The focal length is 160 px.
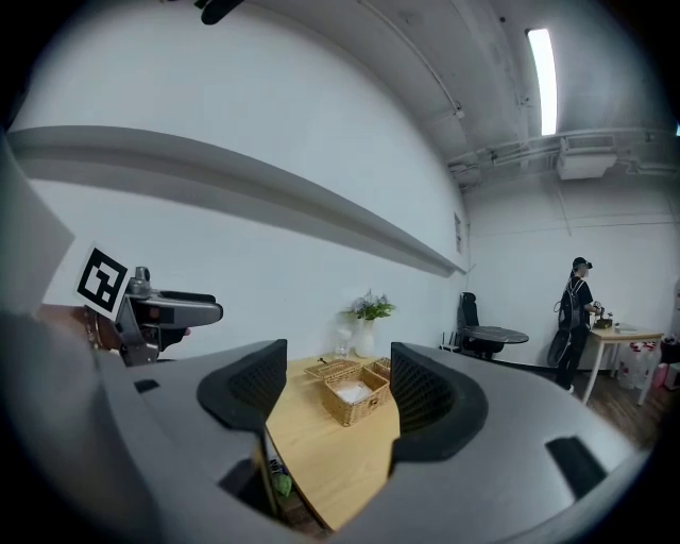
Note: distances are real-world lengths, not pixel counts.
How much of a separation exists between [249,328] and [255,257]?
27.8 cm

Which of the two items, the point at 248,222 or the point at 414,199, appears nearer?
the point at 248,222

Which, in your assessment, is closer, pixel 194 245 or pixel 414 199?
pixel 194 245

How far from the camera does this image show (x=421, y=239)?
1087 millimetres

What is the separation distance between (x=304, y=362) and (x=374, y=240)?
794 mm

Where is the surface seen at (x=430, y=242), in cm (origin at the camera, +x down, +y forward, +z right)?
(-20.9, 120.8, 74.1)

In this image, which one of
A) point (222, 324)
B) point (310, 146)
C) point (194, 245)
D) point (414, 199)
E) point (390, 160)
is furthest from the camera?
point (414, 199)

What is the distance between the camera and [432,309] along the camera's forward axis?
1.613 meters

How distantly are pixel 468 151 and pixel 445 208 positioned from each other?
3.767 feet

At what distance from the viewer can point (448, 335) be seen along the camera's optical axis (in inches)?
76.99

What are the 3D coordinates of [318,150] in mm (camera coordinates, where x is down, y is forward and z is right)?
(-485, 569, -92)

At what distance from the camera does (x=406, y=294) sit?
124.1 cm

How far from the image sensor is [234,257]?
526 millimetres

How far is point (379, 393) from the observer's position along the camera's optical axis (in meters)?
0.398

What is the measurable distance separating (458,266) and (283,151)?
2241mm

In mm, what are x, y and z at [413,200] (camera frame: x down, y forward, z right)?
(-499, 1064, 536)

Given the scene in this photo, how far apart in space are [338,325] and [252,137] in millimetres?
892

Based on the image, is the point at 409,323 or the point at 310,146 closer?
the point at 310,146

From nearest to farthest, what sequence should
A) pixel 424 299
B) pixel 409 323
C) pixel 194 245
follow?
pixel 194 245
pixel 409 323
pixel 424 299

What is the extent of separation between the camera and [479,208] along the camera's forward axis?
221.2 cm

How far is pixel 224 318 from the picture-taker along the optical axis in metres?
0.495

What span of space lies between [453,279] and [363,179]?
6.811 feet

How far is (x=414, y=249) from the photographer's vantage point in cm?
132.0
